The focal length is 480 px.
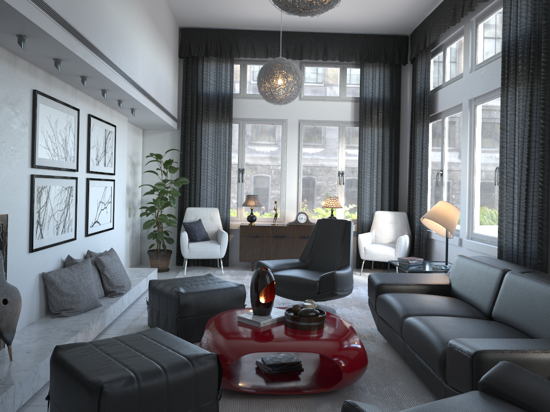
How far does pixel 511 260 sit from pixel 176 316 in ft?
8.93

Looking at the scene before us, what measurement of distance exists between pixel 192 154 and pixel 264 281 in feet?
13.3

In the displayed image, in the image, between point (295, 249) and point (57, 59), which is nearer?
point (57, 59)

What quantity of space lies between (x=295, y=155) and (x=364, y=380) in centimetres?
433

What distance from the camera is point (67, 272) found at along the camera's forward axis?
138 inches

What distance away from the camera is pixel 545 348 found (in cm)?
204

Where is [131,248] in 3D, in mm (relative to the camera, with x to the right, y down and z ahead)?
(-1873, 801, 6226)

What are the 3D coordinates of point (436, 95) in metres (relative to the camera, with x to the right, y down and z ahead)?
(2.01, -1.14, 5.94)

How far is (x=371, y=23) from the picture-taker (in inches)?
247

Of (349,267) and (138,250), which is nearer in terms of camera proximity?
(349,267)

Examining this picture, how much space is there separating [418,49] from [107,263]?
4634 mm

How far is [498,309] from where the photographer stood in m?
2.87

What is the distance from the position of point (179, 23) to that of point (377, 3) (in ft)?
8.63

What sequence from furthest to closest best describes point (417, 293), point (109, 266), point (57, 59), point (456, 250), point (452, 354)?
1. point (456, 250)
2. point (109, 266)
3. point (417, 293)
4. point (57, 59)
5. point (452, 354)

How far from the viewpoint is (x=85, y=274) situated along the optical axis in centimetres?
361

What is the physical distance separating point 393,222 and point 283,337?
4.19 metres

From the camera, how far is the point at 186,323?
329cm

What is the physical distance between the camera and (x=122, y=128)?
531 centimetres

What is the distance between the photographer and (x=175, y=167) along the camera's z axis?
21.9 ft

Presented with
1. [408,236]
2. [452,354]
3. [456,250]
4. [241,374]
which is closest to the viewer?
[452,354]

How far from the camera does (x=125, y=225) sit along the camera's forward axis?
5.89 metres

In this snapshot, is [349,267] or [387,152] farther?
[387,152]

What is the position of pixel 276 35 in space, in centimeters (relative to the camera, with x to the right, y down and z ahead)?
(2, -209, 658)
